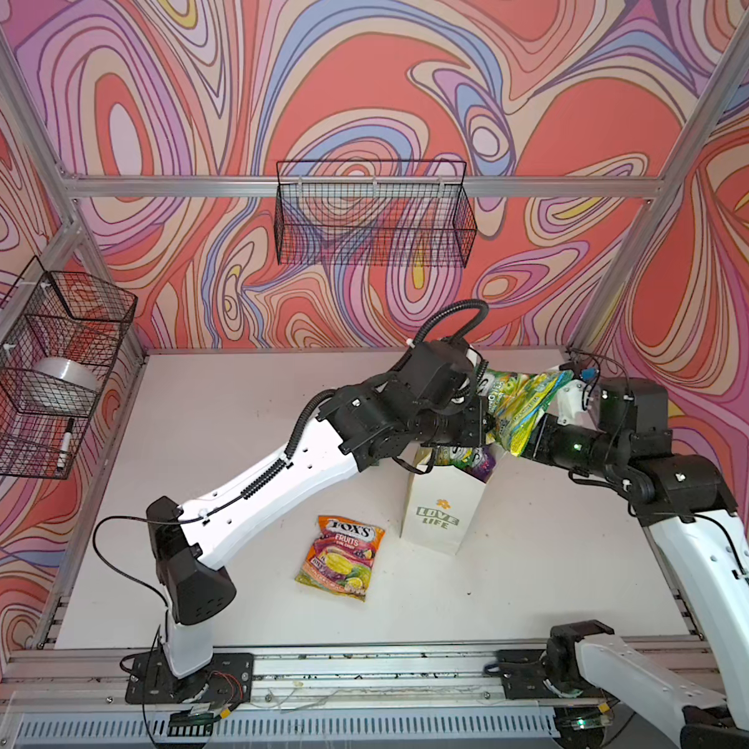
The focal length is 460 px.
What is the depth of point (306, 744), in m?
0.69
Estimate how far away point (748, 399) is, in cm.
74.9
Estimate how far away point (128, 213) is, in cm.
97.9
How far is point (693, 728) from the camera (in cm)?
43.7
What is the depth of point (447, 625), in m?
0.82
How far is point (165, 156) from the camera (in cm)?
90.0
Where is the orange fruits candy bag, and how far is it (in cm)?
(341, 553), 84.7 cm
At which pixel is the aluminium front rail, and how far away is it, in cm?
(28, 680), 75.6 cm
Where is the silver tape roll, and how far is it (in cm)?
(70, 369), 75.1 cm
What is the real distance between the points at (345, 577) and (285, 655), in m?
0.16
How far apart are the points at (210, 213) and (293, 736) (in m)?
0.98
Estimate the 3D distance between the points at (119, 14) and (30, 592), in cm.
99.0
